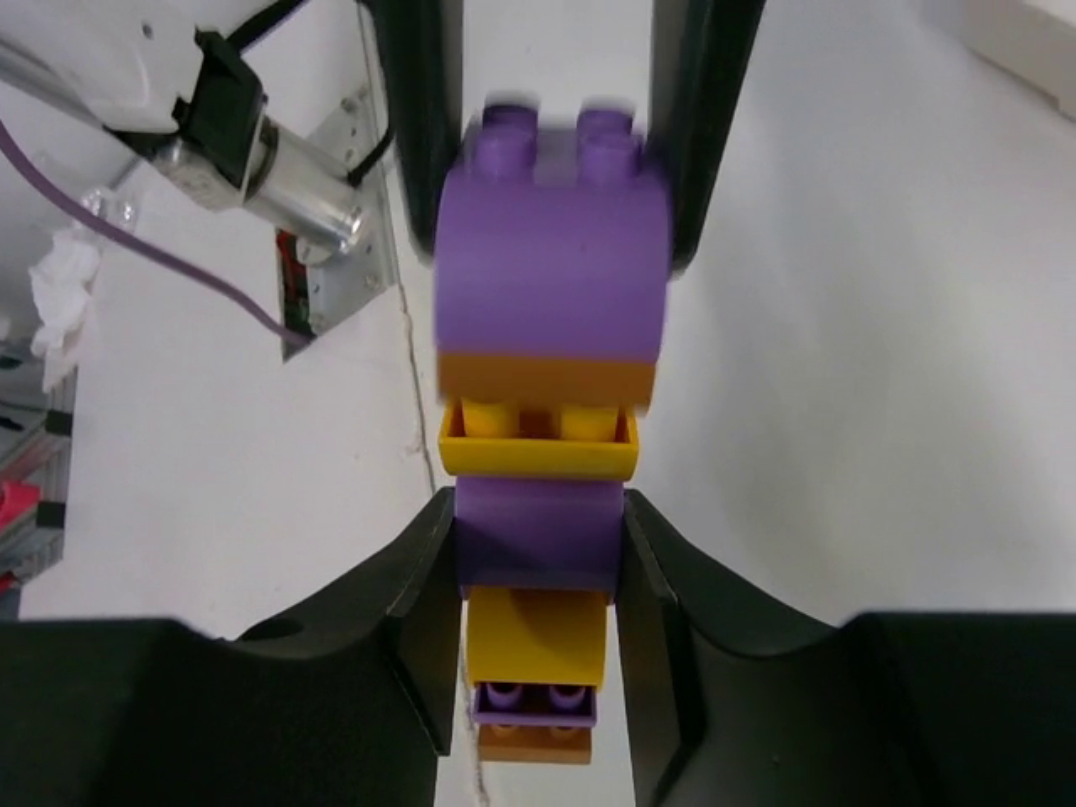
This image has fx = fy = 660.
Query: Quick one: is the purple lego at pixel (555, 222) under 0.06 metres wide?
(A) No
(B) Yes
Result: (B) Yes
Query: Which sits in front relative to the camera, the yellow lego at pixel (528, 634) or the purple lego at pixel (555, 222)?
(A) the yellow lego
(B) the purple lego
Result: (B) the purple lego
